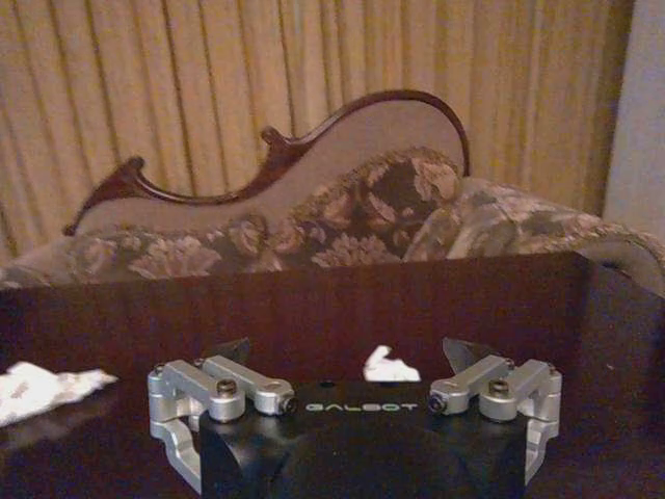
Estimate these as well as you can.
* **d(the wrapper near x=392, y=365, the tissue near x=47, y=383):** 26.0 centimetres
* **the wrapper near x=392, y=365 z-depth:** 29.3 centimetres
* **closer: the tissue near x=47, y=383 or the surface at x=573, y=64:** the tissue near x=47, y=383
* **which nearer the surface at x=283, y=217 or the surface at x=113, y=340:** the surface at x=113, y=340
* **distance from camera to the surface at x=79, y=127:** 208.1 centimetres
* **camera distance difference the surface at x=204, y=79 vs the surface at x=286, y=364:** 168.5 centimetres
